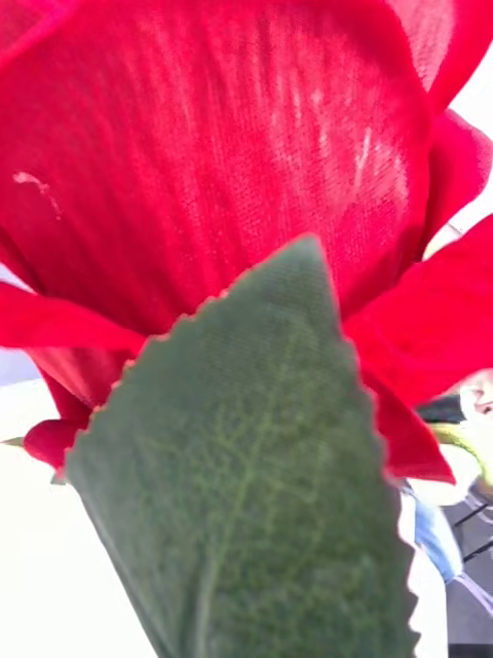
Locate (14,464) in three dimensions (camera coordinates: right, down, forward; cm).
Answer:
(-26.0, 15.3, 45.3)

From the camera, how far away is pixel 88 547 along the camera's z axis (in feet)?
1.436

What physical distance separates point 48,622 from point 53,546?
69 mm

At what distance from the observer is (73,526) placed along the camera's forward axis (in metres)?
0.444

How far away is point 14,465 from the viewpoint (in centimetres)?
45.2

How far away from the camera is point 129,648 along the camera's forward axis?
1.279ft

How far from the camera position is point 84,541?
439 mm

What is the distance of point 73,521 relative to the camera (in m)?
0.448

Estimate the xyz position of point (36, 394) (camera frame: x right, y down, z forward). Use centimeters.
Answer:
(-28.3, 8.9, 54.6)

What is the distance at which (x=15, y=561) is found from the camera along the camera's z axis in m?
0.381

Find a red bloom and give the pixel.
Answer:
(204, 143)

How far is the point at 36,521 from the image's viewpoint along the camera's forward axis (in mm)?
422
